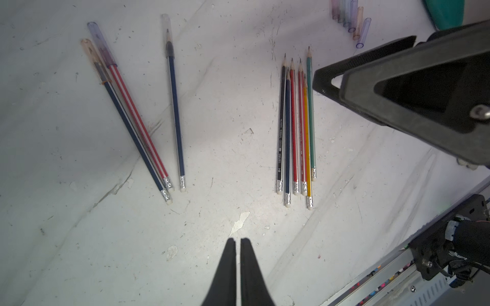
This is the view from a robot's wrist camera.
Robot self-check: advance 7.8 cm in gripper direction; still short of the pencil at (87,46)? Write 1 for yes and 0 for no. 1
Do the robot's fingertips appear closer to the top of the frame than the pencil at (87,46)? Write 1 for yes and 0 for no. 0
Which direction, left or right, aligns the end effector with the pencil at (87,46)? Left!
